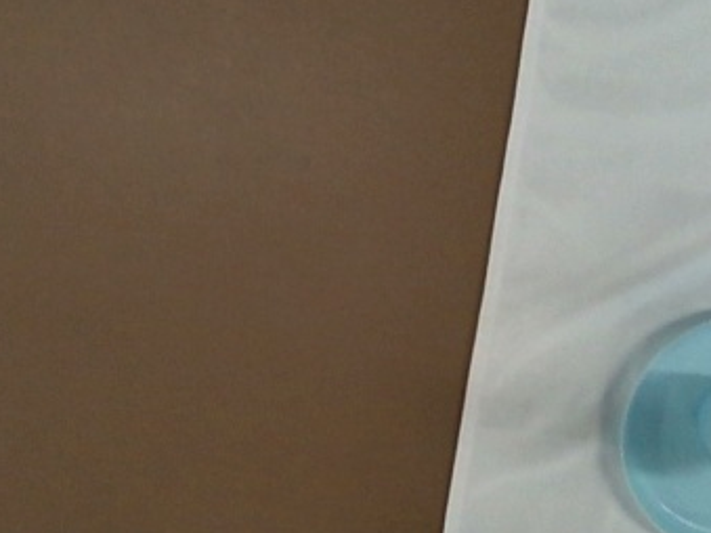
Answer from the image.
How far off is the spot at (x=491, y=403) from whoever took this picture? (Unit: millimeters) Approximately 601 mm.
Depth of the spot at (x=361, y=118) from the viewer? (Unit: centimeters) 58.8 cm.
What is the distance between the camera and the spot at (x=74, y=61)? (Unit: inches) I'd estimate 23.7 in.
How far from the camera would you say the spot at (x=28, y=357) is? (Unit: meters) 0.627 m or so.
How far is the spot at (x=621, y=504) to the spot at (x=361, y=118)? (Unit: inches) About 13.5 in.
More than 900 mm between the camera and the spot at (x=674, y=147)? No
